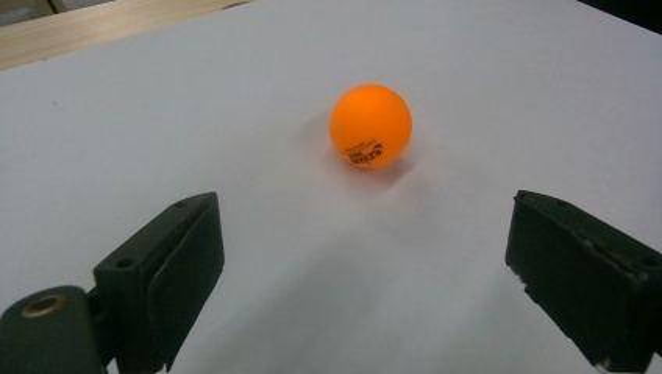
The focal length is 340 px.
Query: What's the distance from my viewpoint to the point at 211,131 in centimetres? Round it.
Result: 18
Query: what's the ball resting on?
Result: the ball is sitting on a plain white surface.
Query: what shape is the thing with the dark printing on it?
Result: round, like a sphere
Query: The point at 153,155 and the orange ball near 370,127: which of them is farther from the lens?
Result: point at 153,155
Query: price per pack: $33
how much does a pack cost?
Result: $33
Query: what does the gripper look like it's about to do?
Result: it seems to be getting ready to pick up the orange ball.
Query: As seen in the photo, which lies farther from the camera: the point at 509,158 or the point at 325,306?
Result: point at 509,158
